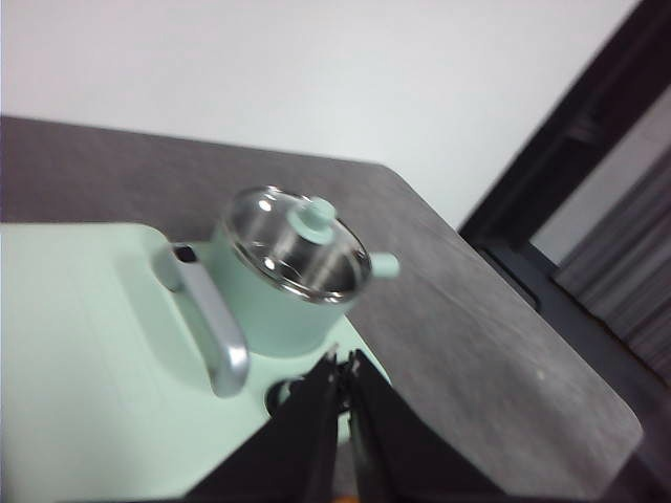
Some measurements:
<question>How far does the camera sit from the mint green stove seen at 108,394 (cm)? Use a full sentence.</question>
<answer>In camera coordinates, the mint green stove seen at 108,394 has a depth of 31.6 centimeters.</answer>
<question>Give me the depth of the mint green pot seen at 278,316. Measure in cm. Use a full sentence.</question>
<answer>The range from the camera to the mint green pot seen at 278,316 is 42.3 centimeters.</answer>
